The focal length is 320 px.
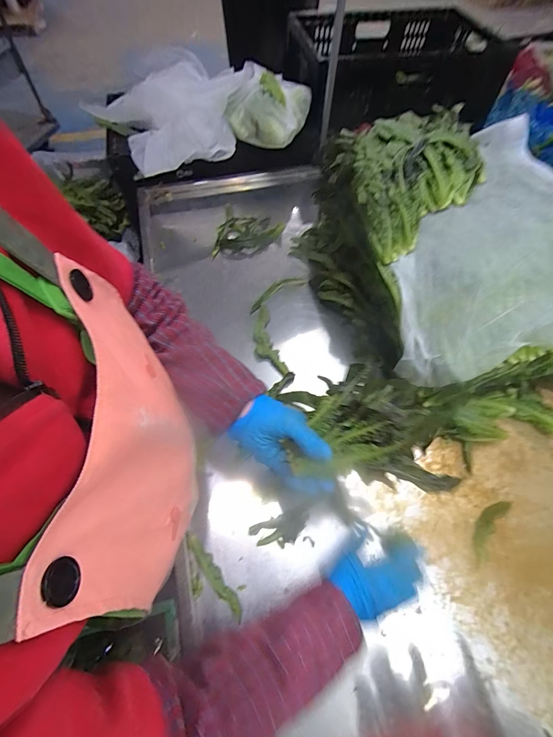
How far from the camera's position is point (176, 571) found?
1.548ft

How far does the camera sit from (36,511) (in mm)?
169

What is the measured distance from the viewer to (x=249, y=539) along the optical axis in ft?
1.66

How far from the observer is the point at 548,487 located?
0.56 meters

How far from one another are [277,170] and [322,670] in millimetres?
1107

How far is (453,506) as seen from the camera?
53.9 cm

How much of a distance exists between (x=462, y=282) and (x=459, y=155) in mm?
237

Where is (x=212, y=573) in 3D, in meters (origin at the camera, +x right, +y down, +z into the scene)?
(-0.095, 0.303, 0.479)

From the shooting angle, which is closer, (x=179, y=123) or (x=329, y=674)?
(x=329, y=674)

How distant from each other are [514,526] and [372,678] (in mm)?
314

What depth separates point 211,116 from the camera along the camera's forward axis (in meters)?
0.84

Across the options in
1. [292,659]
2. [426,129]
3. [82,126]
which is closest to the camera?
[292,659]

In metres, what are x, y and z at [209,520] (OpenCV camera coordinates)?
(-0.109, 0.245, 0.522)

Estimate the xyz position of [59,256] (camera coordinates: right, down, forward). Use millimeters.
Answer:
(-156, -81, 232)

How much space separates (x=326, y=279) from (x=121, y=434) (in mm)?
593

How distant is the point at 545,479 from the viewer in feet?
1.86

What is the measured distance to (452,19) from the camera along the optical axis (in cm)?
113.7

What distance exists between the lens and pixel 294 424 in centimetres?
38.9

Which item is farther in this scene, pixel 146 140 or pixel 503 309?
pixel 146 140

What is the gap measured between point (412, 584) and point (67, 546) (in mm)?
477

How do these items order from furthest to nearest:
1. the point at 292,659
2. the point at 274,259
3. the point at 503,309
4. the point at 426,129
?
the point at 274,259 → the point at 426,129 → the point at 503,309 → the point at 292,659

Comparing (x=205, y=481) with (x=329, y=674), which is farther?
(x=205, y=481)

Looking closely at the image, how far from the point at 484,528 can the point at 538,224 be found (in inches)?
19.49
